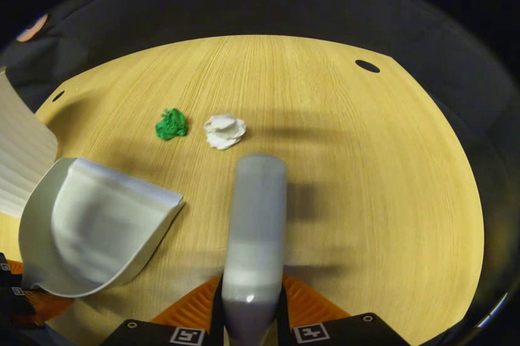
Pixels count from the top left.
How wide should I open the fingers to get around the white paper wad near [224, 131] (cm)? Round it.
4cm
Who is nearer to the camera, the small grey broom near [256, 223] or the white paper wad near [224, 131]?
the small grey broom
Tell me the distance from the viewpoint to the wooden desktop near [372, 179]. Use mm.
195mm
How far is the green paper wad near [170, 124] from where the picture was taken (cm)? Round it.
22cm
